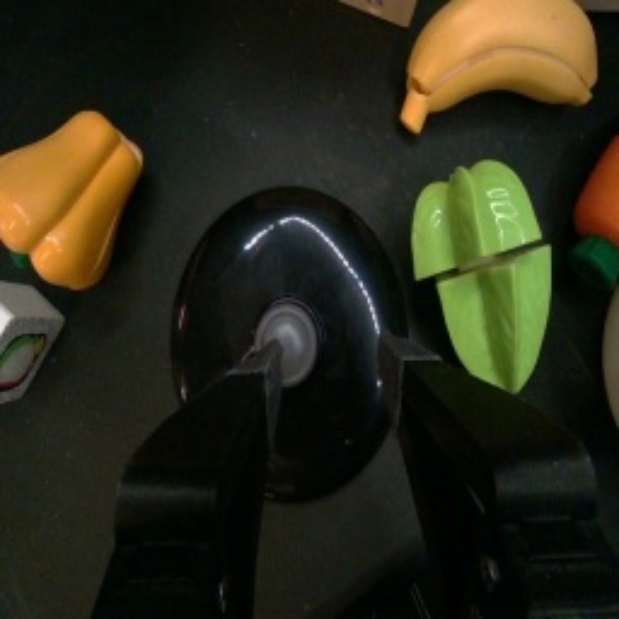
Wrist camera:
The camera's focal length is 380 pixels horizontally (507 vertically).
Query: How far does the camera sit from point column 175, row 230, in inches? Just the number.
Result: 7.9
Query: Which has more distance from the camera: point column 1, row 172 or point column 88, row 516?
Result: point column 88, row 516
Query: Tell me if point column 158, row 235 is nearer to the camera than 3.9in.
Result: No
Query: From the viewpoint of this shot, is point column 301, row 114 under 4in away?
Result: No
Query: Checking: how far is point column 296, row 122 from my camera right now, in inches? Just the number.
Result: 8.1
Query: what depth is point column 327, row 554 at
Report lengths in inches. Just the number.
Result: 7.5
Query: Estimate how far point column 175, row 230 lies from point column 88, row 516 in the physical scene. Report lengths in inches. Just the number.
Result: 4.6
